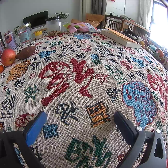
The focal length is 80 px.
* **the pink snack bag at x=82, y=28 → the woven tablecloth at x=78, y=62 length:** 0.31 metres
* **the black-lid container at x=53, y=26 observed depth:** 0.34 metres
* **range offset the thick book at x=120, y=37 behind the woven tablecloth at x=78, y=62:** 0.11 metres
